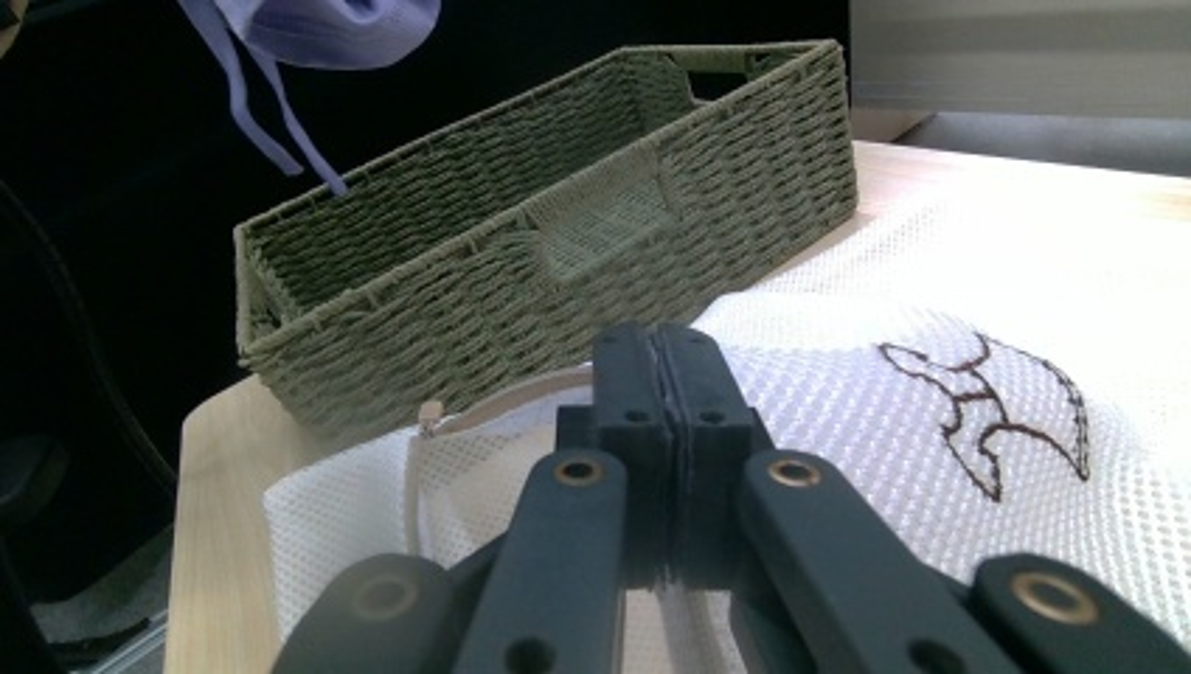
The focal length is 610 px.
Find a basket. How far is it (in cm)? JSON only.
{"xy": [692, 175], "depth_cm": 35.1}
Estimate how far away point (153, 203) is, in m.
0.937
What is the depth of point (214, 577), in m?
0.340
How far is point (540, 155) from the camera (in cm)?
56.9
